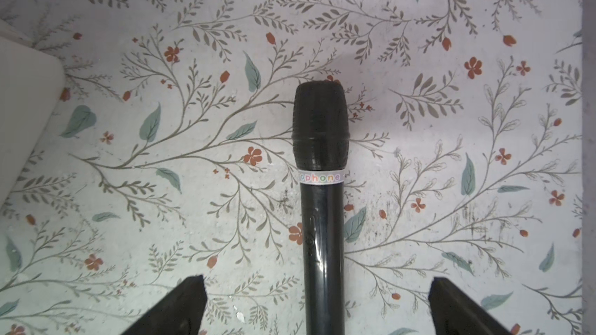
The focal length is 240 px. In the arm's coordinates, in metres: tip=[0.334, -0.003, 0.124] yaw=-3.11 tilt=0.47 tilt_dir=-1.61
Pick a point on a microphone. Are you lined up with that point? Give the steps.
Microphone: pixel (321, 135)
Where the gripper would land: (314, 230)
Gap right in the picture: about 0.004 m
Gap up in the picture: about 0.066 m
Picture right, in the arm's axes = (cos(yaw), sin(yaw)) = (cos(-3.11), sin(-3.11)) = (-1.000, -0.032)
Picture up, in the arm's axes = (-sin(yaw), cos(yaw)) = (0.032, -1.000)
Move = gap right * picture right + gap up * picture up = 0.004 * (-1.000, -0.032) + 0.066 * (0.032, -1.000) = (-0.002, -0.066) m
New position = tip + move = (0.334, -0.003) + (-0.002, -0.066) = (0.332, -0.069) m
Length of the move = sqrt((-0.002)^2 + (-0.066)^2) = 0.066 m
Lined up (within 0.02 m)? 0.066 >= 0.02, so no
